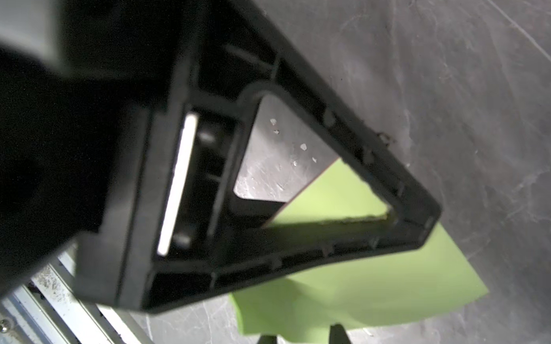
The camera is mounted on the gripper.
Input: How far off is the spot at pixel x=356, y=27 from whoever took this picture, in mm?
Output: 181 mm
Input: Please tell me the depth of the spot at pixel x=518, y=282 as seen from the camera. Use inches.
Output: 6.0 in
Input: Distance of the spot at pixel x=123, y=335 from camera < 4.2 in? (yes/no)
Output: no
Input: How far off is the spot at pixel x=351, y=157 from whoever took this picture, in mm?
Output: 63 mm
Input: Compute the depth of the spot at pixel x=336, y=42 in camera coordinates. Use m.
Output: 0.183 m
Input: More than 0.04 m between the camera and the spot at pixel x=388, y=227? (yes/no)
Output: yes
